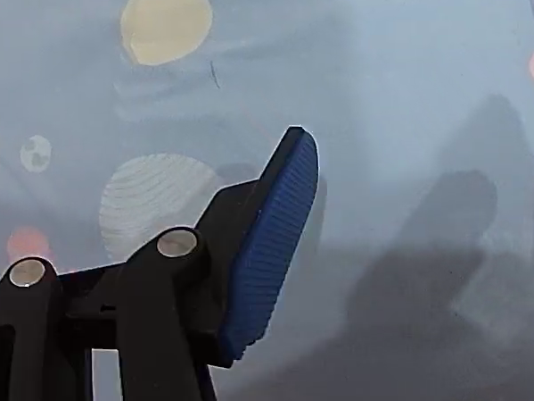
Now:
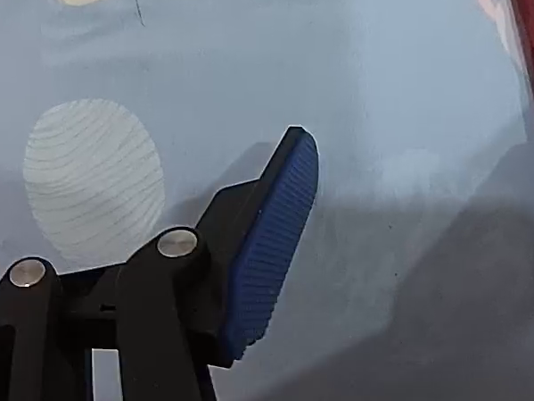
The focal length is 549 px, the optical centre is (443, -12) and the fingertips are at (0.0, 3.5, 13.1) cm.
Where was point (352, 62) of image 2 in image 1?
[417, 127]
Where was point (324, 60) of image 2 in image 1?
[391, 124]
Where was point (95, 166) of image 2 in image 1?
[171, 215]
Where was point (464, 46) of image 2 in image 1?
[516, 113]
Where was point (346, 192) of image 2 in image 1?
[409, 241]
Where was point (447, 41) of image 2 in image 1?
[501, 108]
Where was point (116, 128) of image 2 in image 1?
[194, 181]
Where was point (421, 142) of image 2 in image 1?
[476, 197]
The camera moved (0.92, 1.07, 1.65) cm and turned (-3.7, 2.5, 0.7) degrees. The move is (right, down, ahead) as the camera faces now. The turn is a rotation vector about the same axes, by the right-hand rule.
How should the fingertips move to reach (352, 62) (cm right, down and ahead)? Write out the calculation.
Same point in image 1: (417, 127)
Lens distortion: small
Without the rotation = (417, 127) rotated by (3.7, -2.5, -0.7) degrees = (395, 91)
Parallax in x = 395 − 352 = 43 px
Pixels from centre = 395 − 443 = -48 px
Depth = (focal length × move right − pixels from centre × move ahead) / parallax = (549 × 0.92 − (-48) × 1.65) / 43 = (505.08 − (-79.2)) / 43 = 584.28 / 43 = 13.6 cm
Right of the camera = (x − centre x) × depth / focal length = (352 − 443) × 13.6 / 549 = -2.3 cm
Down from the camera = (y − centre y) × depth / focal length = (62 − (-12)) × 13.6 / 549 = 1.8 cm
Offset = (right, down, depth) − fingertips = (-2.3, 1.8, 13.6) − (0.0, 3.5, 13.1) = (-2.3, -1.7, 0.5) cm
Would closing now pinch that exact spot? maybe
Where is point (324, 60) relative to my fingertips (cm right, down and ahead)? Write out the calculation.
Same point in image 1: (391, 124)
Lens distortion: small
Without the rotation = (391, 124) rotated by (3.7, -2.5, -0.7) degrees = (369, 88)
Parallax in x = 369 − 324 = 45 px
Pixels from centre = 369 − 443 = -74 px
Depth = (focal length × move right − pixels from centre × move ahead) / parallax = (549 × 0.92 − (-74) × 1.65) / 45 = (505.08 − (-122.1)) / 45 = 627.18 / 45 = 13.9 cm
Right of the camera = (x − centre x) × depth / focal length = (324 − 443) × 13.9 / 549 = -3.0 cm
Down from the camera = (y − centre y) × depth / focal length = (60 − (-12)) × 13.9 / 549 = 1.8 cm
Offset = (right, down, depth) − fingertips = (-3.0, 1.8, 13.9) − (0.0, 3.5, 13.1) = (-3.0, -1.7, 0.8) cm
Would closing now pinch that exact spot? maybe
